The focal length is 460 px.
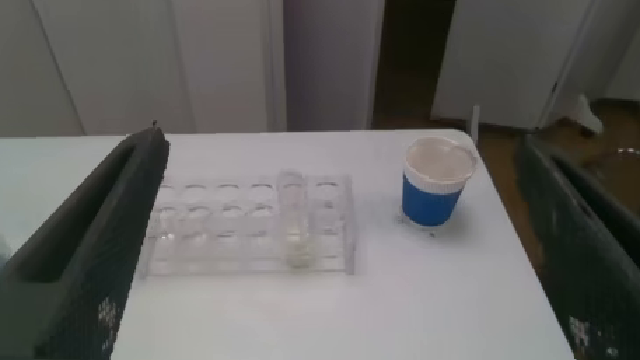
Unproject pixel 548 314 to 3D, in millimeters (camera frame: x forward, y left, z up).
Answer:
(474, -232, -137)

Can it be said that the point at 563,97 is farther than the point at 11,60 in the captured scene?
Yes

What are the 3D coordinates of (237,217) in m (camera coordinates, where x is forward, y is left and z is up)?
(0.484, 0.089, -0.040)

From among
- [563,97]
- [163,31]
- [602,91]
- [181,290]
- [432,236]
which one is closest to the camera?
[181,290]

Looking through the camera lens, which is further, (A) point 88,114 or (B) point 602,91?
(B) point 602,91

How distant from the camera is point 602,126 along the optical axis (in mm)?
1760

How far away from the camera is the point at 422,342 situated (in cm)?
45.0

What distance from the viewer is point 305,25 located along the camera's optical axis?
1237mm

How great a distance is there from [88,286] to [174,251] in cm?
45.5

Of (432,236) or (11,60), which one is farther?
(11,60)

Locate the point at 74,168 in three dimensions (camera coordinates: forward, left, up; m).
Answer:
(0.610, 0.338, 0.015)

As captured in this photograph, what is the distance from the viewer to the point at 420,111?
1940 mm

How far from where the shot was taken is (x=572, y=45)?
4.858ft

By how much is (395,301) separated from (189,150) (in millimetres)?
354

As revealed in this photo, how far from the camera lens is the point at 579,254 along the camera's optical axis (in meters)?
0.095

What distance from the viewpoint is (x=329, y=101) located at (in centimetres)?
137.9

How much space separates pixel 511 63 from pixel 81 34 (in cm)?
139.4

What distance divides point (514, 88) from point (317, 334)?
57.39 inches

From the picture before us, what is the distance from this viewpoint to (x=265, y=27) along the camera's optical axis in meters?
1.037

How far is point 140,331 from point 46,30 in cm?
121.0

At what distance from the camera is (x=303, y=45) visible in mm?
1283

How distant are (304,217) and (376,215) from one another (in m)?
0.123

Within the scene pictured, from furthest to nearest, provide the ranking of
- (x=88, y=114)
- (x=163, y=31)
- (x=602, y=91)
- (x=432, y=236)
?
(x=602, y=91) → (x=88, y=114) → (x=163, y=31) → (x=432, y=236)
